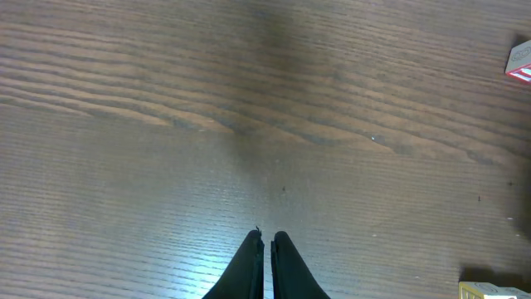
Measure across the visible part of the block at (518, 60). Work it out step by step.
Real span ≈ 3.4 cm
Edges: (518, 46), (518, 79)
Span in the image = 79 - 46 = 33 px
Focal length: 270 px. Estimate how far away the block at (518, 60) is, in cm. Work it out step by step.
Distance from the camera = focal length * real span / span in the image = 270 * 3.4 / 33 = 27.8 cm
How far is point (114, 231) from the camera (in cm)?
24.6
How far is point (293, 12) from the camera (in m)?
0.28
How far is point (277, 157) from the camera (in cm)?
26.2
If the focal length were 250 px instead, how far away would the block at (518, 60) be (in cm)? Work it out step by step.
Distance from the camera = focal length * real span / span in the image = 250 * 3.4 / 33 = 25.8 cm
